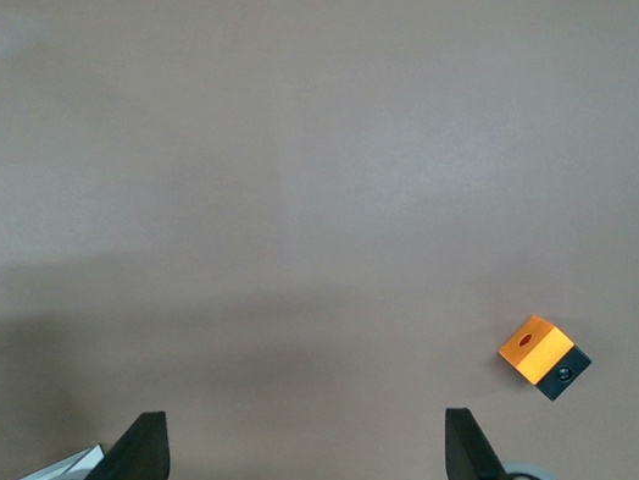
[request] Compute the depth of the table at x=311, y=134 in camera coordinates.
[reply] Looks like 64.6 cm.
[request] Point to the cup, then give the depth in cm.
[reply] No cup in view, so I can't say.
